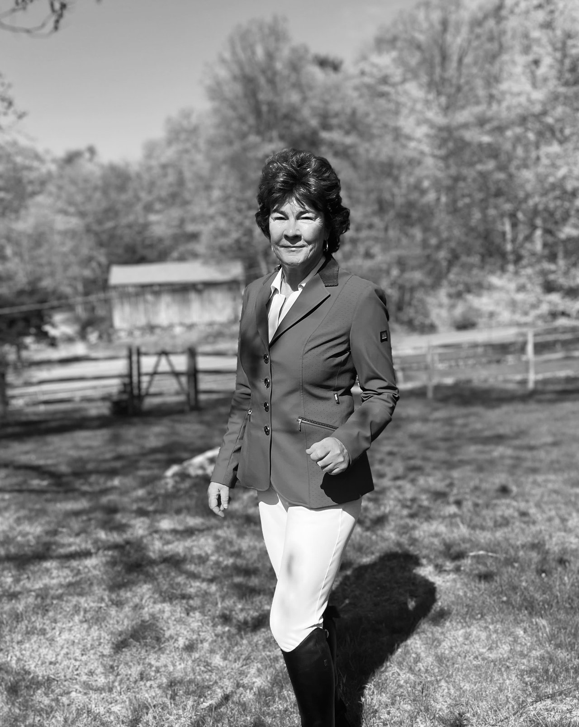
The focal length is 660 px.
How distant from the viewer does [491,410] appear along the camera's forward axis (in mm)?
13539

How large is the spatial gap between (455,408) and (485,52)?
2539 cm

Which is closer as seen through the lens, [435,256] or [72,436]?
[72,436]

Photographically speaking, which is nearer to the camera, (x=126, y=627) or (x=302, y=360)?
(x=302, y=360)

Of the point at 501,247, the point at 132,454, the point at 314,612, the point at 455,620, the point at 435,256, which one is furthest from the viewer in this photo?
the point at 435,256

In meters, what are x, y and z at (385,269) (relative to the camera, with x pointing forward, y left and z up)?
(34.62, -5.08, 4.98)

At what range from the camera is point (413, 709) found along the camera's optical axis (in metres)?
3.10

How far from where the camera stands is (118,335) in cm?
4600

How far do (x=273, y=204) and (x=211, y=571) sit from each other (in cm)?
311

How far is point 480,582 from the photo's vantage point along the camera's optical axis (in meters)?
4.37

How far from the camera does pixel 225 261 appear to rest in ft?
137

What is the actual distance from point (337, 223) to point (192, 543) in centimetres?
358

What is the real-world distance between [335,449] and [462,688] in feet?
5.82

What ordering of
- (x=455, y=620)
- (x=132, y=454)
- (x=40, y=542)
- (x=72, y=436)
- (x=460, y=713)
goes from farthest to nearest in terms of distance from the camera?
(x=72, y=436) > (x=132, y=454) > (x=40, y=542) > (x=455, y=620) > (x=460, y=713)

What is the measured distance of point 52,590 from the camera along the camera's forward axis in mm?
4516

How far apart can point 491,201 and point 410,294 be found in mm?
16192

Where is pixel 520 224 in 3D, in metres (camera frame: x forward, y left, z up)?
(21.11, -7.44, 4.47)

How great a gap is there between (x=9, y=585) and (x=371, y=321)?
357 cm

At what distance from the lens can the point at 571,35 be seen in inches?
549

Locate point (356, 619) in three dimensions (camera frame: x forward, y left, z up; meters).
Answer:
(4.01, -0.41, -1.57)

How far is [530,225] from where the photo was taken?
1870 centimetres

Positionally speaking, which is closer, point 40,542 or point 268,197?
point 268,197

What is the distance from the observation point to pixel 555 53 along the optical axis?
14430 mm
